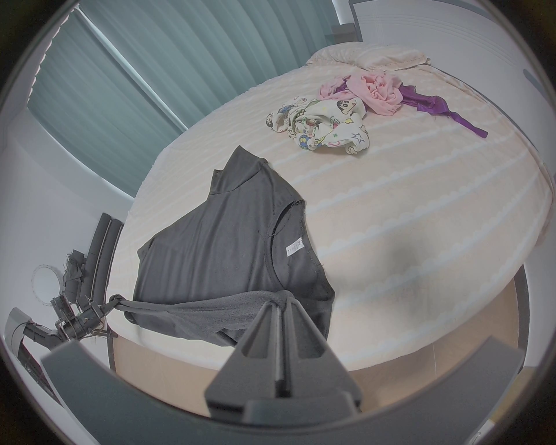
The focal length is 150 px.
What depth does the camera see the surface at (382, 159) at? Tell me briefly. -> 243 mm or so.
Range to the surface at (225, 241)? Tell me briefly. -> Estimated at 299 mm.
Give the depth of the surface at (322, 162) relative to the camera. Tell me briefly. -> Looks like 294 mm.
Give me the range from the camera to the surface at (301, 84). Answer in a sentence. -> The depth is 557 mm.
